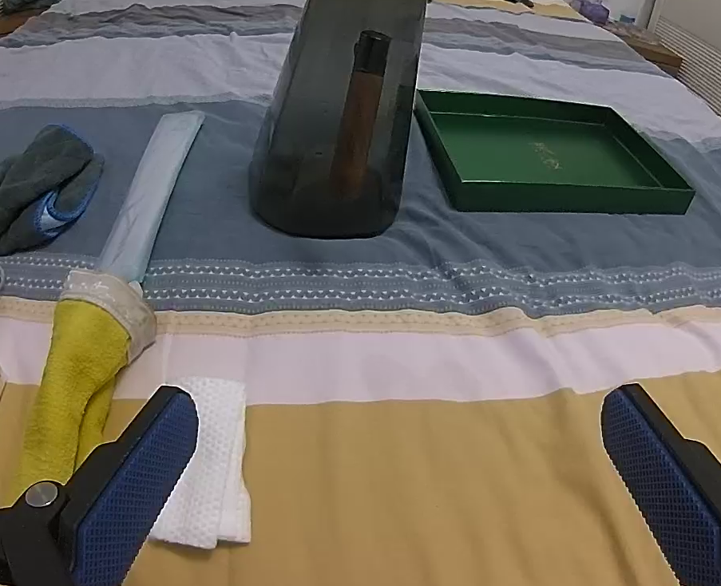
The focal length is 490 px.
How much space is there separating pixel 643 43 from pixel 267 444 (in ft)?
6.918

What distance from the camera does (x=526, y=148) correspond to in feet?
2.040

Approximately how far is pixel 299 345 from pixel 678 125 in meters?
0.897

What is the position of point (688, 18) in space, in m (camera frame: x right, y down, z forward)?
(1.403, -1.163, 1.557)

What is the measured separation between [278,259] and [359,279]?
74 millimetres

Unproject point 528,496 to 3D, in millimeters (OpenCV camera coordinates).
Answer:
(103, 131, 285)

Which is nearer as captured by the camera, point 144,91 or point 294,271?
point 294,271

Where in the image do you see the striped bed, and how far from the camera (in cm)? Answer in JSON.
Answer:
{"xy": [473, 421], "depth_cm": 32.7}

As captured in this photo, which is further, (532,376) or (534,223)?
(534,223)

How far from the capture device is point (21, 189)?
391 mm

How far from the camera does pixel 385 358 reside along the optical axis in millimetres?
363

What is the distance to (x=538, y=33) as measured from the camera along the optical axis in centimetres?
112.8

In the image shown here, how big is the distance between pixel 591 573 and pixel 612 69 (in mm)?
1148

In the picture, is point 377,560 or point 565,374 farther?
point 565,374

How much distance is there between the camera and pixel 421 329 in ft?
1.266

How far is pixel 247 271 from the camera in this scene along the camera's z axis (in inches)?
16.39

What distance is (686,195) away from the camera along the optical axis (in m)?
0.528

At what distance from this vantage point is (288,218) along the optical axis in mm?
446
